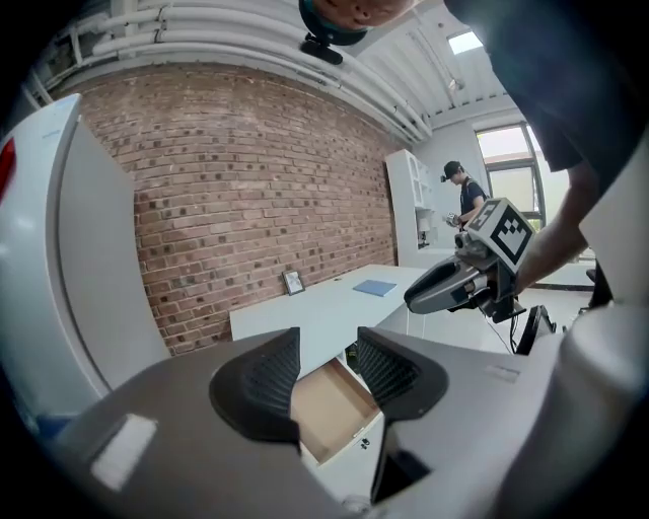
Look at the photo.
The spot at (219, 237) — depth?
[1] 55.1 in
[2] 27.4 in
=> 2
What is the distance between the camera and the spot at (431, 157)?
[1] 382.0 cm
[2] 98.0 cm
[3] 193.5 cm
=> 3
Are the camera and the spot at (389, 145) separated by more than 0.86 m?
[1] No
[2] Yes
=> 2
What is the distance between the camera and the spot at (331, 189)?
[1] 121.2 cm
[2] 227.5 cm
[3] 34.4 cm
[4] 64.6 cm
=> 1
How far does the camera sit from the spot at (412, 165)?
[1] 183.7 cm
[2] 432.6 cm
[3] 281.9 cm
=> 1
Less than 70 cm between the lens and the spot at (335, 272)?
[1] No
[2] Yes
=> 1
